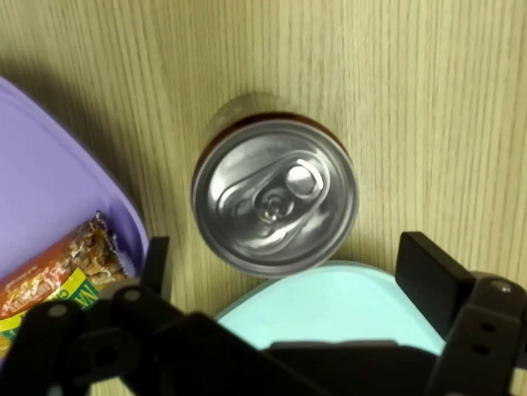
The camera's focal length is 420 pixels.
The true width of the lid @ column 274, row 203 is 0.053m.
